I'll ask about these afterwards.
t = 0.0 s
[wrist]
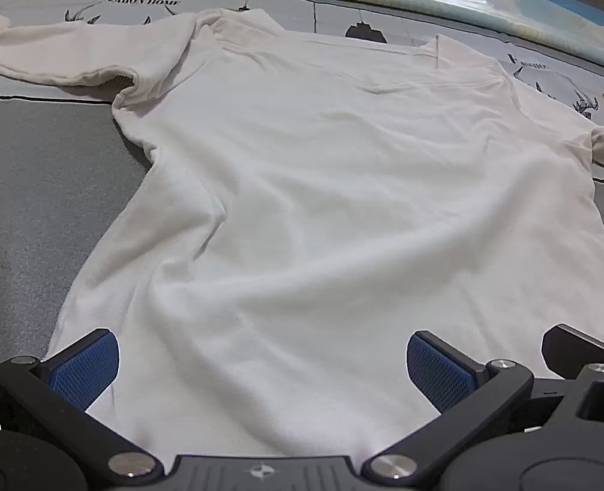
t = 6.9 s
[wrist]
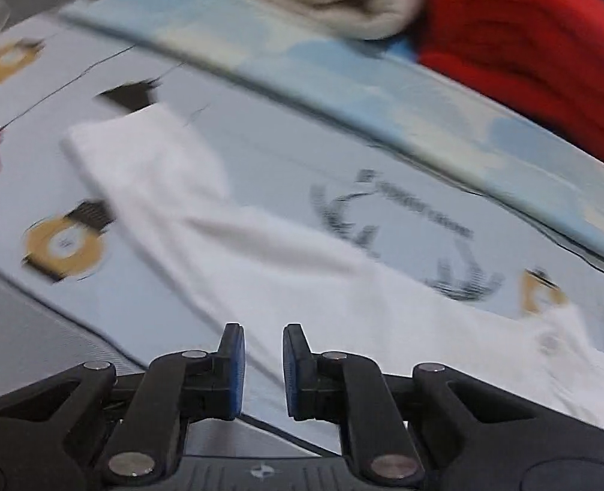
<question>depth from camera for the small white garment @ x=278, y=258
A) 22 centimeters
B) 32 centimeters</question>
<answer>B) 32 centimeters</answer>
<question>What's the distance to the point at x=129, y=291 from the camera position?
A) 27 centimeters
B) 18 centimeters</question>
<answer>A) 27 centimeters</answer>
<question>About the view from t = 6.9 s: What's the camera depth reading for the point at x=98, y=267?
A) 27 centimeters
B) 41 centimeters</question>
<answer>A) 27 centimeters</answer>
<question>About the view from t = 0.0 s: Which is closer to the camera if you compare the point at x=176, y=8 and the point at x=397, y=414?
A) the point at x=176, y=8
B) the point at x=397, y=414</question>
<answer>B) the point at x=397, y=414</answer>
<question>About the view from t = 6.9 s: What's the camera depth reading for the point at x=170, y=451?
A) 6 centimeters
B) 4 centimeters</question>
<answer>A) 6 centimeters</answer>
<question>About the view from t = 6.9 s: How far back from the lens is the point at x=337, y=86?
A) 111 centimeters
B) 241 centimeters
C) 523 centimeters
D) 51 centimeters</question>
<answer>D) 51 centimeters</answer>
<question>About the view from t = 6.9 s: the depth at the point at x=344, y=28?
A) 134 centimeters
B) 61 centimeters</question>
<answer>B) 61 centimeters</answer>
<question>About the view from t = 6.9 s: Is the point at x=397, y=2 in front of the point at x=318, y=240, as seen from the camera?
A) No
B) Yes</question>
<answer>A) No</answer>
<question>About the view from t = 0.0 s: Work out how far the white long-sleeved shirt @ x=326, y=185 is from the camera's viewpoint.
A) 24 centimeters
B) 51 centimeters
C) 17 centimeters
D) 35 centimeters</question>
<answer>D) 35 centimeters</answer>
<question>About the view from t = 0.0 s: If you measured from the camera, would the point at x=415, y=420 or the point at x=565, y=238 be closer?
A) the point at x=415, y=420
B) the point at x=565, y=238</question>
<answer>A) the point at x=415, y=420</answer>
